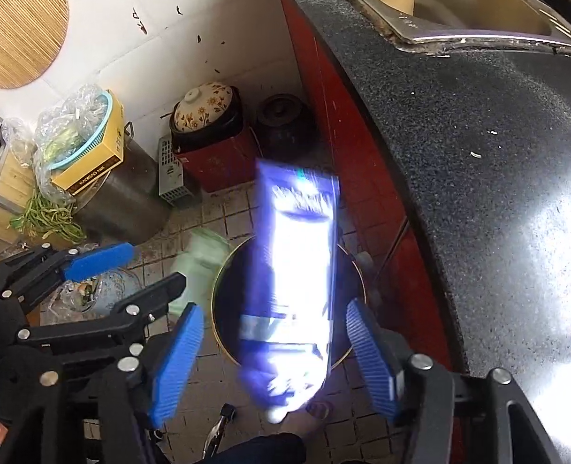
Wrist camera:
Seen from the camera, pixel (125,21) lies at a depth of 0.58 m.
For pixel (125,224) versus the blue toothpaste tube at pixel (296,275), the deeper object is pixel (125,224).
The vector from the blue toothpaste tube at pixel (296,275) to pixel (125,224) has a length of 0.99 m.
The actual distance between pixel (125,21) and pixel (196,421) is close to 1.32 m.
